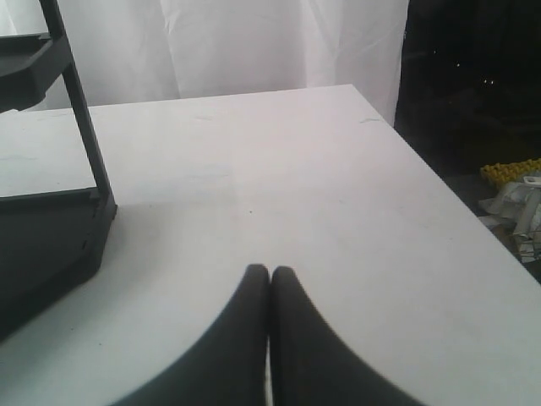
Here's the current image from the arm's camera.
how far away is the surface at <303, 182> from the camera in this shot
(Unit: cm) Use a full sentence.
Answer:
The distance from the camera to the surface at <303, 182> is 47.8 cm.
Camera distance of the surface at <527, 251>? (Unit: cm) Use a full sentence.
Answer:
The z-distance from the camera to the surface at <527, 251> is 105.9 cm.
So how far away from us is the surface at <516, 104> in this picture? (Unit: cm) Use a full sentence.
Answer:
The z-distance from the camera to the surface at <516, 104> is 144.8 cm.
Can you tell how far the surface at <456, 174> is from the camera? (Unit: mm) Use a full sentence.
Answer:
The depth of the surface at <456, 174> is 1375 mm.
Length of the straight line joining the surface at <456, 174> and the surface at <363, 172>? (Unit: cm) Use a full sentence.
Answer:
Going straight from the surface at <456, 174> to the surface at <363, 172> covers 102.1 cm.
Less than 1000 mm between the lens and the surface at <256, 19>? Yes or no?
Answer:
yes
